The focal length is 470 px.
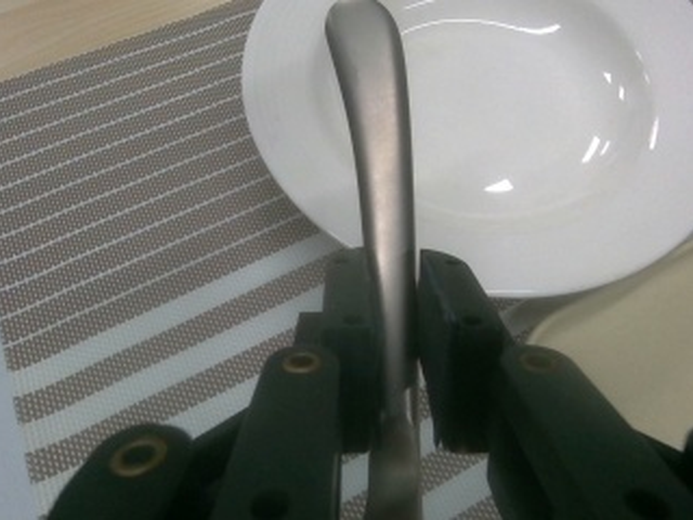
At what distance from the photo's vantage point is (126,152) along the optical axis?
8.93 inches

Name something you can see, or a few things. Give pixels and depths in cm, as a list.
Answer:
- plate (561,131): 22.2 cm
- thin handle (377,141): 9.8 cm

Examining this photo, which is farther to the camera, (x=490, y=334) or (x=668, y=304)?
(x=668, y=304)

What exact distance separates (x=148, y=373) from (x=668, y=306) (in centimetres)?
21.5

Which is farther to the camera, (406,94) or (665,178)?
(665,178)

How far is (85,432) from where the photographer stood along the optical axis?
0.179 m

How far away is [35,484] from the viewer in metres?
0.174

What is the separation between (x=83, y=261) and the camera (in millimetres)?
207

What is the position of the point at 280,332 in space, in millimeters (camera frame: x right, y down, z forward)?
(-27, 30, 194)

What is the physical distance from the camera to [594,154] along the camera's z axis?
8.38 inches

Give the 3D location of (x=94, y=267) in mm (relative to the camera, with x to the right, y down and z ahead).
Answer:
(-110, 3, 205)

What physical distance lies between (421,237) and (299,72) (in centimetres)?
9.3

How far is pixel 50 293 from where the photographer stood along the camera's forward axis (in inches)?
7.92

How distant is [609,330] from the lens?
7.50 inches

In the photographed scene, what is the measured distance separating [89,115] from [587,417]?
25.4cm

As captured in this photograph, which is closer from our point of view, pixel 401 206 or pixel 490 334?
pixel 490 334

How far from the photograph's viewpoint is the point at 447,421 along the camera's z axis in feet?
0.258

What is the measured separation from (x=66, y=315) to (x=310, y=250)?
0.107 m
